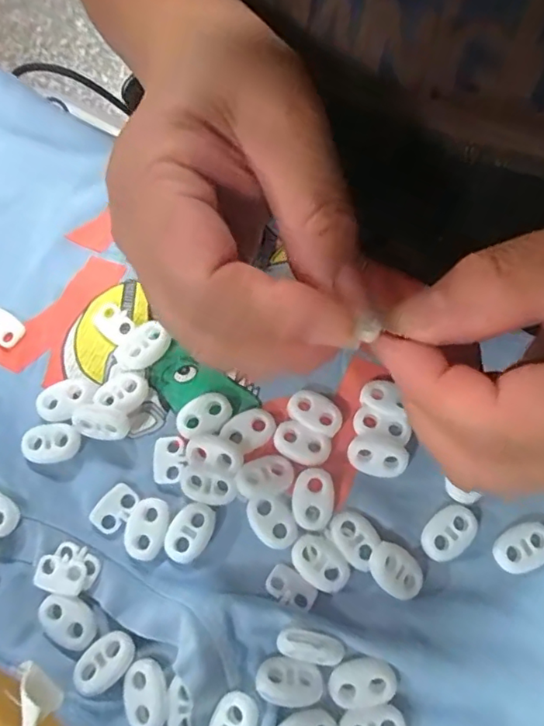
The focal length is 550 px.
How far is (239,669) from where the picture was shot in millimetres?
183

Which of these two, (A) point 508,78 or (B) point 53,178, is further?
(B) point 53,178

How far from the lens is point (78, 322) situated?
9.12 inches

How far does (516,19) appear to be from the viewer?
186 mm

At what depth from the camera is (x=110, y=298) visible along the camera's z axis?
23.5cm

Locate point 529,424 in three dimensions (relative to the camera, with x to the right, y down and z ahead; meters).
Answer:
(0.063, 0.015, 0.133)

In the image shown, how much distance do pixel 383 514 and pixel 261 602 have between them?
0.055m

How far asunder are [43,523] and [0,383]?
0.202 feet

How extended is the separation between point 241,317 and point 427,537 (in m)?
0.115

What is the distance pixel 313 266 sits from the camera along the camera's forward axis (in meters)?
0.147

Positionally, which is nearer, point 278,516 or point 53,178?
point 278,516

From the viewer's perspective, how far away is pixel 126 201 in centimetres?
14.3

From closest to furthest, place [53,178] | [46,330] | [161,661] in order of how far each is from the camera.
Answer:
[161,661], [46,330], [53,178]

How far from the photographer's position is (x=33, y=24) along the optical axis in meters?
1.041

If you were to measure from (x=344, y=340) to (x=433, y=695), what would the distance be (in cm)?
12.4

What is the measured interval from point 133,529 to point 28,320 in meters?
0.100

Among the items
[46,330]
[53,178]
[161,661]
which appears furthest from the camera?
[53,178]

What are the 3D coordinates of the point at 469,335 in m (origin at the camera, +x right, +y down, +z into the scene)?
(0.051, -0.007, 0.142)

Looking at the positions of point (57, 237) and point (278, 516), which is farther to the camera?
point (57, 237)

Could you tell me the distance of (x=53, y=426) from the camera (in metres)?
0.212

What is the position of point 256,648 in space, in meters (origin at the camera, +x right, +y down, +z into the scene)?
(-0.005, 0.099, 0.185)

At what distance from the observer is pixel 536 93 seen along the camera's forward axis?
0.643 feet

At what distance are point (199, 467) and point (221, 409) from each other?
2.5 centimetres
